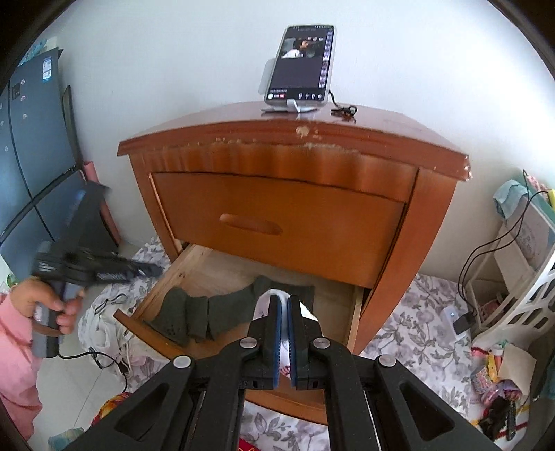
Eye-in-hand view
- distance from camera to the phone seen at (298, 66)? [centimetres]
= 19.3
- Give me the depth of the point at (241, 227). [centimetres]
= 30.3
- From this vantage point, how far off is the floral mat seen at (416, 329)? [centimetres]
= 47.2
